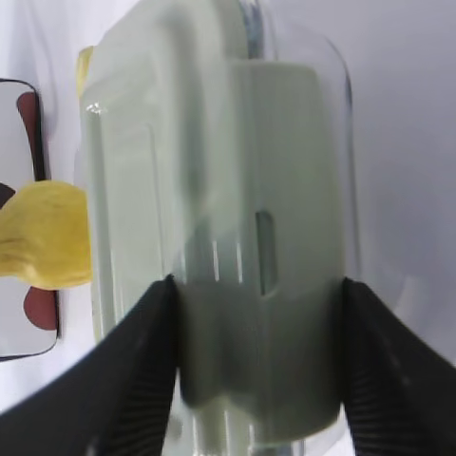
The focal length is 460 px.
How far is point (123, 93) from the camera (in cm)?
14.1
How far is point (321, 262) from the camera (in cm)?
10.4
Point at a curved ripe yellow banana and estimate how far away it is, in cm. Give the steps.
Pixel: (35, 239)
Edge pixels: (23, 188), (23, 279)
Apparent size = 279 - 188 = 91 px
Real size ~ 5.7 cm
Distance = focal length * real size / apparent size = 460 * 5.7 / 91 = 28.8 cm
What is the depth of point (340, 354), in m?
0.11
